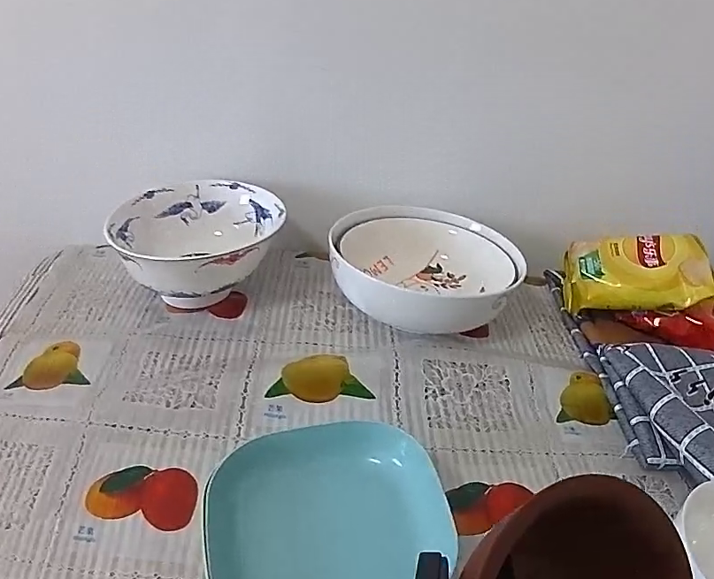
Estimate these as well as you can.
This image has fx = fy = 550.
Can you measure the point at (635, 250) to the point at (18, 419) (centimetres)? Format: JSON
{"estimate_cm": 63.0}
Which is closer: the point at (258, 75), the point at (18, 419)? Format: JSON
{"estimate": "point at (18, 419)"}
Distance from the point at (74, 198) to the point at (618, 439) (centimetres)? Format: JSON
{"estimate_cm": 65.2}
